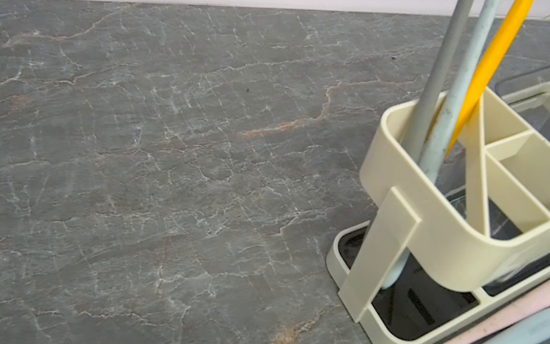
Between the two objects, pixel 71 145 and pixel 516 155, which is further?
pixel 71 145

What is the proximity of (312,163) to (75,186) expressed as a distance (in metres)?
0.180

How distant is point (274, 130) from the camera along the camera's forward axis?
1.146 feet

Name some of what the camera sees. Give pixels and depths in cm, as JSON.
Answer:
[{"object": "pale pink toothbrush", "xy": [516, 307], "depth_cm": 25.7}]

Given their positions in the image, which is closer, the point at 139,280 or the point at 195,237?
the point at 139,280

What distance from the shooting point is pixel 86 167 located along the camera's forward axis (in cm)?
29.9

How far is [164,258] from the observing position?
0.844 feet

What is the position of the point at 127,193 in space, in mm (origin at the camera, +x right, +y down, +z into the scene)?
(-107, 16, 288)

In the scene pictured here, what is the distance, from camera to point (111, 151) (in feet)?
1.024

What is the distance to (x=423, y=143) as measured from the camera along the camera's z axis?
206mm

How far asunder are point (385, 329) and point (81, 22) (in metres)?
0.391

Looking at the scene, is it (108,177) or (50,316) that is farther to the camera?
(108,177)

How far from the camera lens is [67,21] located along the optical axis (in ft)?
1.365

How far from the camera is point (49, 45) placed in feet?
1.274

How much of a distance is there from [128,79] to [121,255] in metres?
0.174

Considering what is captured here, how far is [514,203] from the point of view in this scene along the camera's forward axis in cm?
17.7

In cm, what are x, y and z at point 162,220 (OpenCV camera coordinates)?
(-7.9, 3.3, 27.6)

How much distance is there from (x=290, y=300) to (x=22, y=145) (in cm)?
23.0
